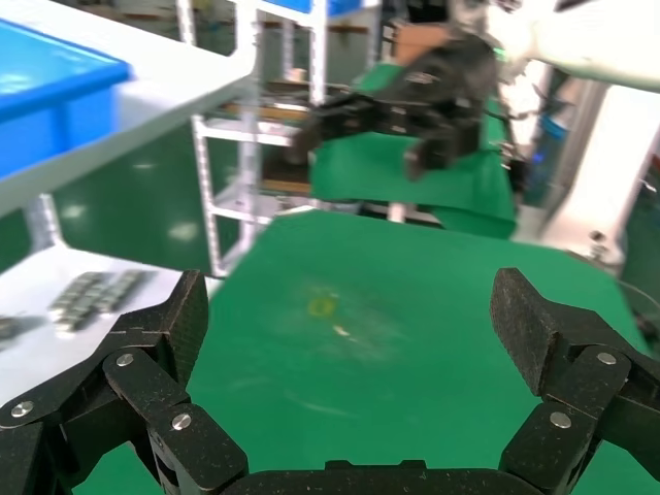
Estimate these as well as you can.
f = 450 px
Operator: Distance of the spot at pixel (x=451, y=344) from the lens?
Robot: ~0.593 metres.
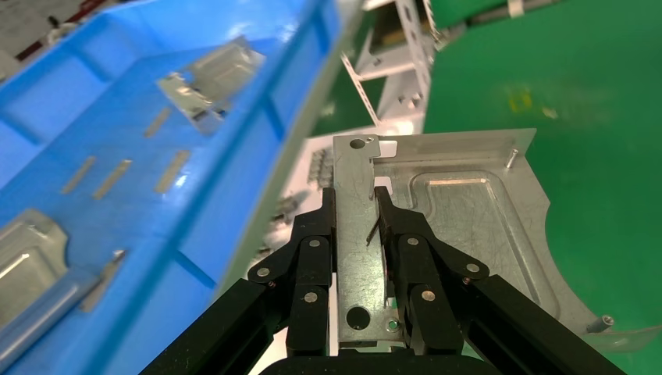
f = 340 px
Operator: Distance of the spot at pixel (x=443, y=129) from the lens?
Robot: ~0.596 metres.
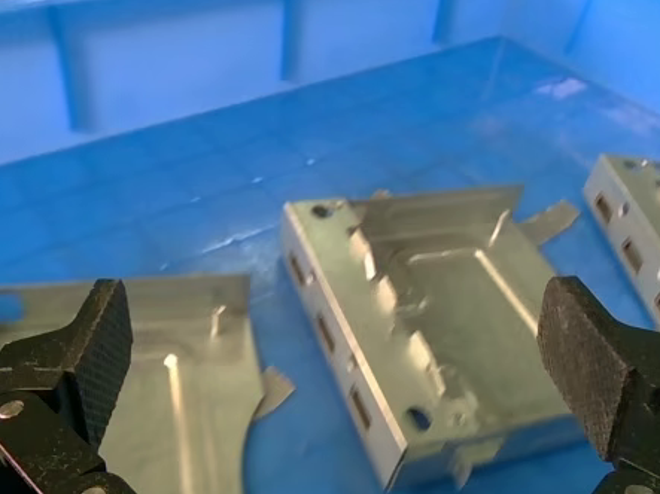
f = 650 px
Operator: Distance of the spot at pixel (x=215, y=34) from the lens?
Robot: ~0.327 metres.
